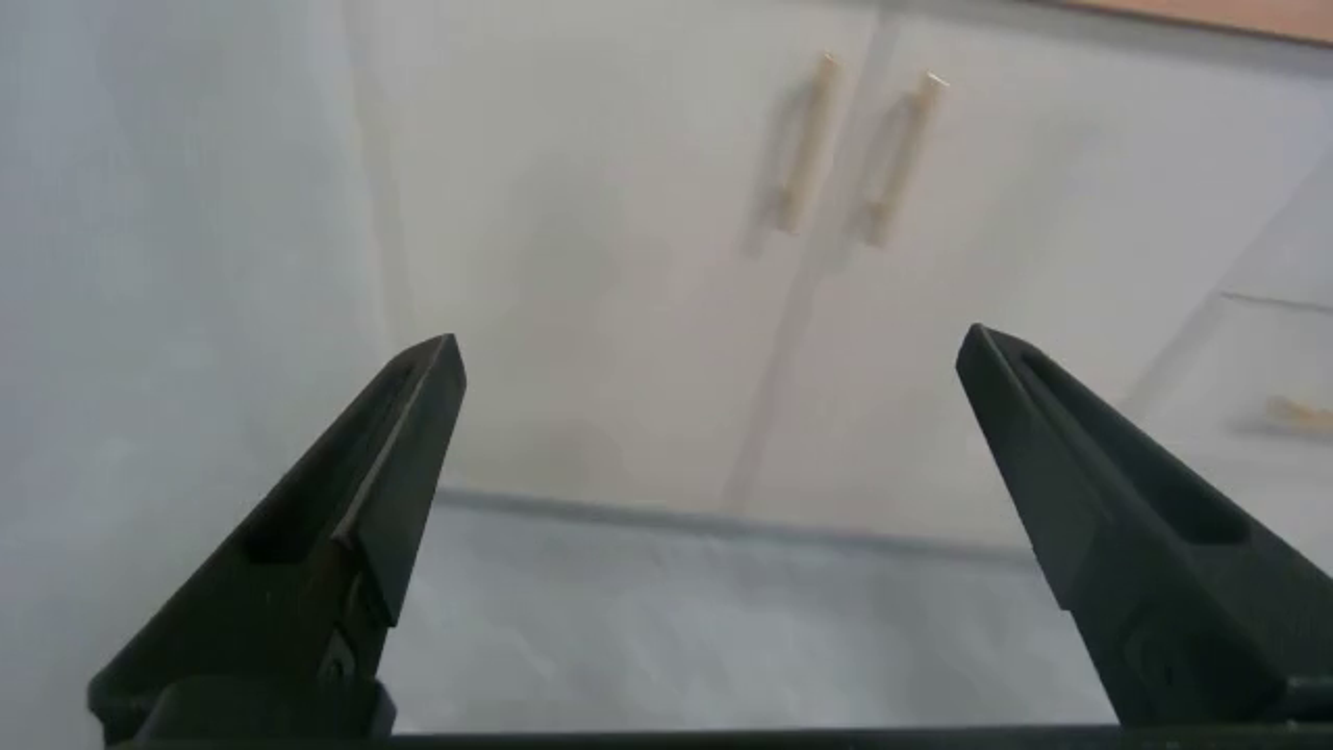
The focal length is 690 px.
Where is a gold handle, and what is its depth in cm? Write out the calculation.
Location: (830, 69)
Endpoints: (785, 229), (834, 57)
Size in pixels = sqrt((834 - 785)^2 + (229 - 57)^2) = 179 px
Physical size: about 14.1 cm
Distance = focal length * physical size / size in pixels = 690 * 14.1 / 179 = 54.4 cm
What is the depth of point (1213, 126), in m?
0.547
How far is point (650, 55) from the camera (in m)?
0.498
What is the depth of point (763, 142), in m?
0.546
